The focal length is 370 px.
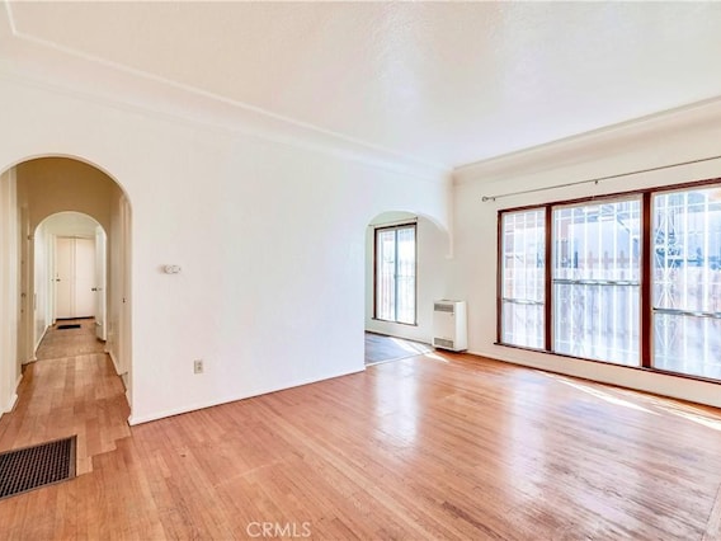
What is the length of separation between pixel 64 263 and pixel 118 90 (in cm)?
900

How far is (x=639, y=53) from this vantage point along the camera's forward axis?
2589 millimetres

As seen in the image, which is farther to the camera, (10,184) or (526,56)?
(10,184)

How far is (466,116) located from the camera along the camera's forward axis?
12.1ft

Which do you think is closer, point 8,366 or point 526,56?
point 526,56

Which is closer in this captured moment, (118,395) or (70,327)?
(118,395)

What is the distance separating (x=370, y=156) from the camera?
4850 millimetres

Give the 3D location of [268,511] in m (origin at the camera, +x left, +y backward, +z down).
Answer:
(0.52, -2.11, 1.36)

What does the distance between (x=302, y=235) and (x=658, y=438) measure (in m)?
3.85

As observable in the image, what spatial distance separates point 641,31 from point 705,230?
8.03 feet

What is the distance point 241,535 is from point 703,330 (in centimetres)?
458

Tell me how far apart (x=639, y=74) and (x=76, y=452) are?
5.20 metres

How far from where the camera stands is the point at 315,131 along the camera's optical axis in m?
4.07

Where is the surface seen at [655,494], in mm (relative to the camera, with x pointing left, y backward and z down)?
(-1805, -2192, 1369)

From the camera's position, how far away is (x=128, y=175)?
10.8 ft

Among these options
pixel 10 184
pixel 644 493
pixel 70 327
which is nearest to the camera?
pixel 644 493

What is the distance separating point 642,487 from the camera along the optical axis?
227cm

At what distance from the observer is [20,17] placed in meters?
2.32

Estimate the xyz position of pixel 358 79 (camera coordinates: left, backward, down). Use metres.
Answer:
(0.01, -3.00, -1.55)

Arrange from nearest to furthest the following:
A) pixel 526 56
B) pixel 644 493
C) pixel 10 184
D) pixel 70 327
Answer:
pixel 644 493
pixel 526 56
pixel 10 184
pixel 70 327

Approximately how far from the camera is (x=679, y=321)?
12.6 ft

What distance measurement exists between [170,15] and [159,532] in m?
2.93

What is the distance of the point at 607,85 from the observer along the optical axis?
3.05 meters
